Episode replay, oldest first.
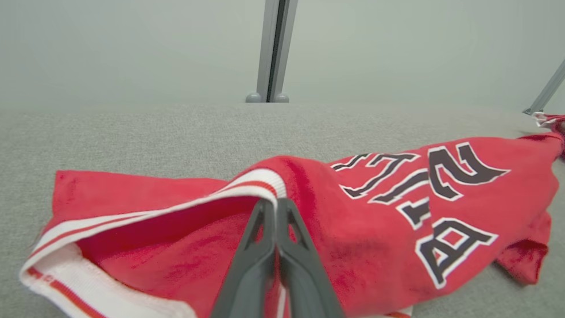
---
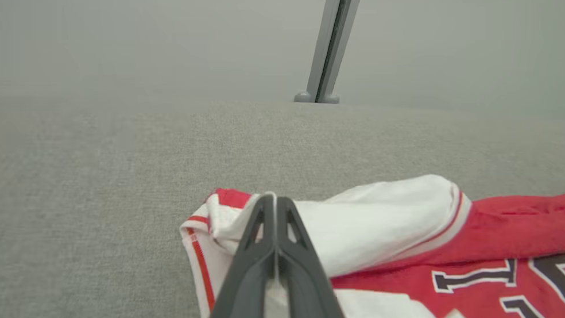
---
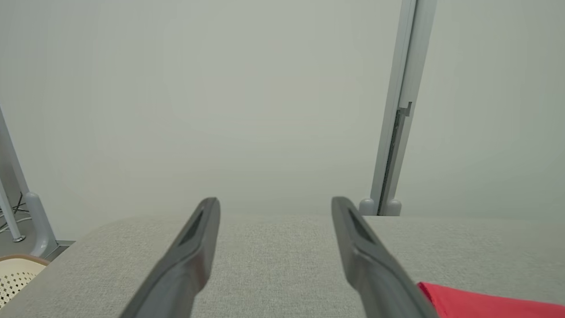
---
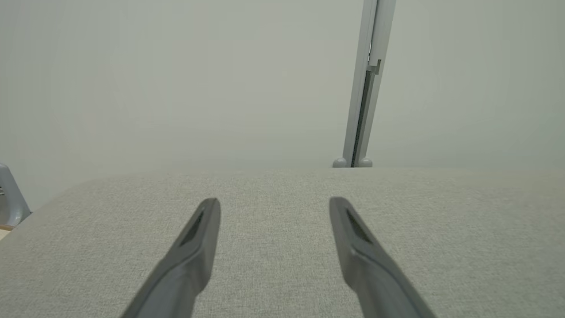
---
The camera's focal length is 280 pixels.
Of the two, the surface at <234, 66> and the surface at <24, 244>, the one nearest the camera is the surface at <24, 244>.
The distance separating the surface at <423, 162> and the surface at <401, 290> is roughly 866 mm.
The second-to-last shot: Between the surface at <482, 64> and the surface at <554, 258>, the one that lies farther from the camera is the surface at <482, 64>.
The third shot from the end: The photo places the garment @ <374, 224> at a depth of 141 mm.
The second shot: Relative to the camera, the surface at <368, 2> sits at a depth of 601 mm.
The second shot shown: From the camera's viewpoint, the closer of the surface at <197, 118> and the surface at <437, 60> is the surface at <197, 118>.
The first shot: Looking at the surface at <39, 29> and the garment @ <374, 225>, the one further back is the surface at <39, 29>.
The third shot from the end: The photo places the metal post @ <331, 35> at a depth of 638 mm.
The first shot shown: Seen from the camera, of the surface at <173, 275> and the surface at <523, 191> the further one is the surface at <523, 191>.
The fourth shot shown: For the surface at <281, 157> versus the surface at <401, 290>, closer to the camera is the surface at <401, 290>.
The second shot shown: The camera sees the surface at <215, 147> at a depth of 245 mm.
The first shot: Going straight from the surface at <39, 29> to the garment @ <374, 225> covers 691 mm.
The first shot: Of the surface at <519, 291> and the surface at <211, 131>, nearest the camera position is the surface at <519, 291>.
